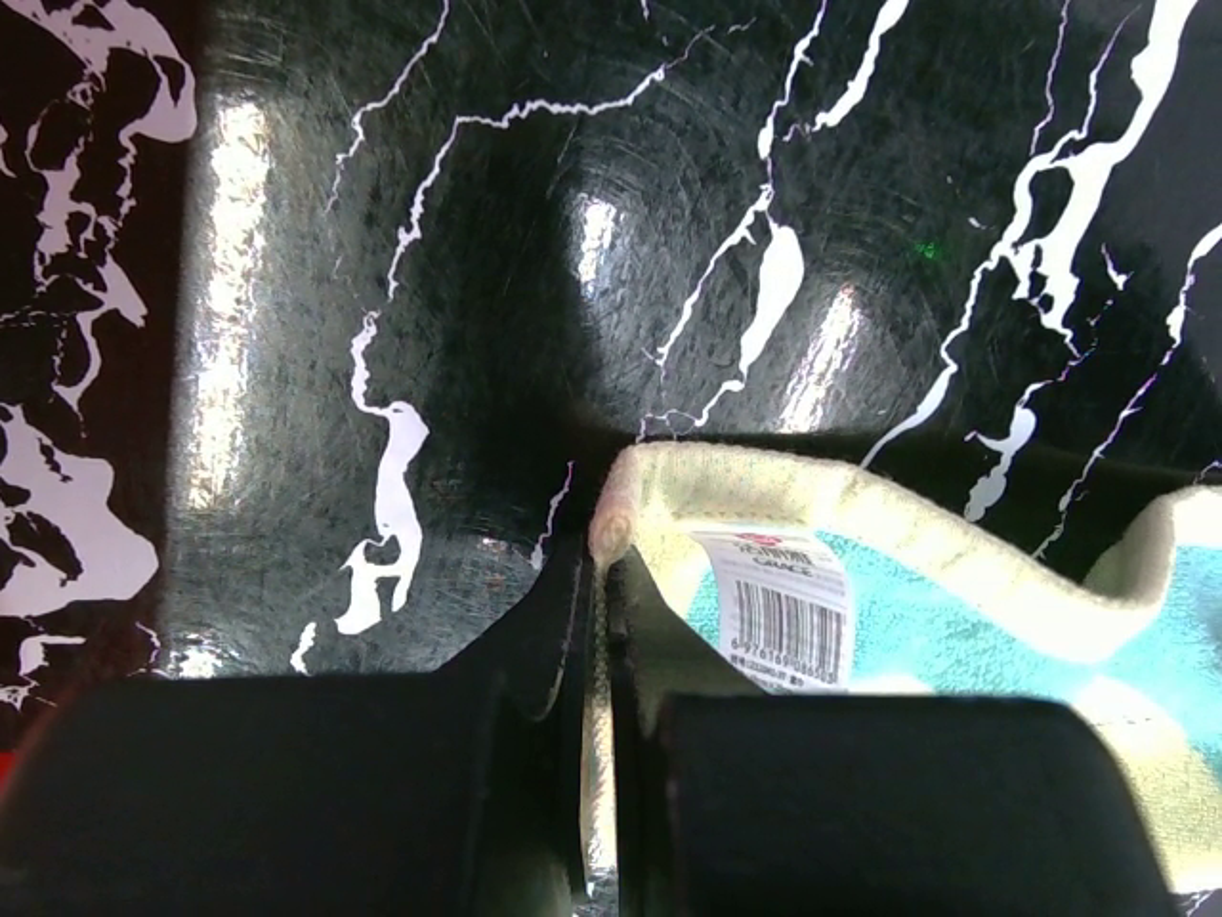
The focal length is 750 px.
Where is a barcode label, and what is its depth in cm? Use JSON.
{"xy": [791, 631], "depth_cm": 14.5}
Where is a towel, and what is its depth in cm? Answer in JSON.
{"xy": [940, 610], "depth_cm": 17.2}
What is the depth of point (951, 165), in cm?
12.9
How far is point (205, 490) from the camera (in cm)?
13.0
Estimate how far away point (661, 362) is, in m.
0.136
